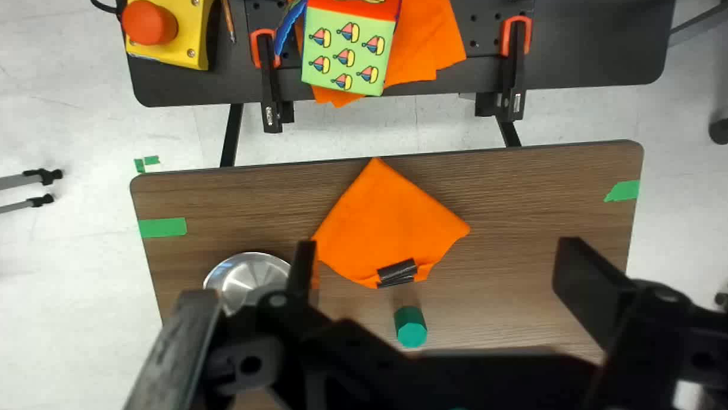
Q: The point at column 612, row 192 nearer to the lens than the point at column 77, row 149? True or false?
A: true
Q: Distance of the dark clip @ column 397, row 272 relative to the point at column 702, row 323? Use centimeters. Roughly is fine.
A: I'd say 46 cm.
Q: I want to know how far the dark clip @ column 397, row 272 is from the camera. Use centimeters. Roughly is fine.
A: Looks like 56 cm.
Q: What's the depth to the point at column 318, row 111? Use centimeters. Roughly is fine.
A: It's about 116 cm away.
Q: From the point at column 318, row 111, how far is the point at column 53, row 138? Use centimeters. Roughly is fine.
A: The distance is about 72 cm.
